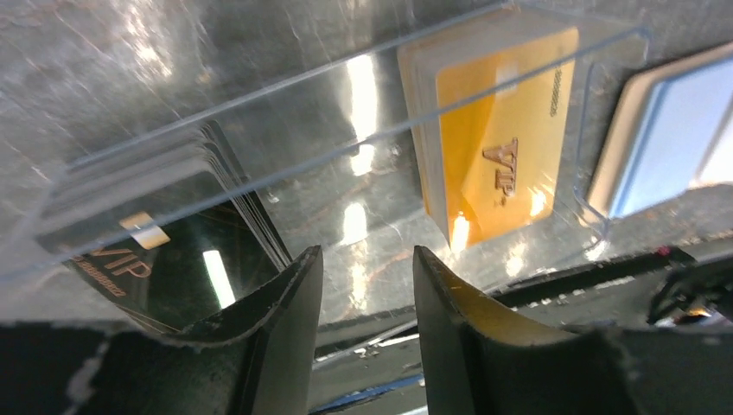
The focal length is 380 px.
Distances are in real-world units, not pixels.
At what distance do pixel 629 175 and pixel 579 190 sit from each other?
0.029 m

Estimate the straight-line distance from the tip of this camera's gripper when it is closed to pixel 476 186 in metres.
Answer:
0.053

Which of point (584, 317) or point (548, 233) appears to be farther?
point (584, 317)

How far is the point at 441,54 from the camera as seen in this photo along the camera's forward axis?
0.434 feet

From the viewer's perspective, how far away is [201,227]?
0.401 feet

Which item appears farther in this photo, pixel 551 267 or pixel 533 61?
pixel 551 267

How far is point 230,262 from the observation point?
0.134 meters

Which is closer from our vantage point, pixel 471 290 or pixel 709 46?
pixel 471 290

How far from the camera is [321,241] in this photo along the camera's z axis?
19.9cm

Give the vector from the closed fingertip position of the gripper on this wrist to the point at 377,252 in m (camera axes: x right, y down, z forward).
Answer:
(0.005, 0.007, 0.067)

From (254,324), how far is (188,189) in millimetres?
57

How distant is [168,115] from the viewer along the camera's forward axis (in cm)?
13.9

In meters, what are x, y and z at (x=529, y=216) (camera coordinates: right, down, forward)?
(0.074, 0.003, 0.176)

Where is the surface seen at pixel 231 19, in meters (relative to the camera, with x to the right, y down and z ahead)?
(-0.049, -0.065, 0.127)

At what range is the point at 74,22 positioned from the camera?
0.115 metres

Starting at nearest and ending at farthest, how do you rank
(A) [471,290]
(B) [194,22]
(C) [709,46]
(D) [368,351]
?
(A) [471,290] < (B) [194,22] < (C) [709,46] < (D) [368,351]

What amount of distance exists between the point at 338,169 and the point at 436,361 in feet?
0.339

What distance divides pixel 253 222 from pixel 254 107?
0.046 metres

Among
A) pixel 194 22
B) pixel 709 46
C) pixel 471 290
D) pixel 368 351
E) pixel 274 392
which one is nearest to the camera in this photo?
pixel 274 392

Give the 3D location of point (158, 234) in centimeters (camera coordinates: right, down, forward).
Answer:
(-6.8, 0.8, 11.8)

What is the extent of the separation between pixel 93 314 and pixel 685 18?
12.86 inches

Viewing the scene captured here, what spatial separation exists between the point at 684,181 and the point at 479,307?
0.249m

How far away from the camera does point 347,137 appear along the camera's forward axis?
0.548 ft

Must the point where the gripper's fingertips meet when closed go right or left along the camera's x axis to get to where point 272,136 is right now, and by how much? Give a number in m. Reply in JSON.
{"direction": "left", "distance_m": 0.040}

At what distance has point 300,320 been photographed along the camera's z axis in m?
0.096

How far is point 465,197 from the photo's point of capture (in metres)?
0.157

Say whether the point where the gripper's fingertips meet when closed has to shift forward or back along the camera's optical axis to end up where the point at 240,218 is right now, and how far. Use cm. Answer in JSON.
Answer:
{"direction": "back", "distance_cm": 2.3}
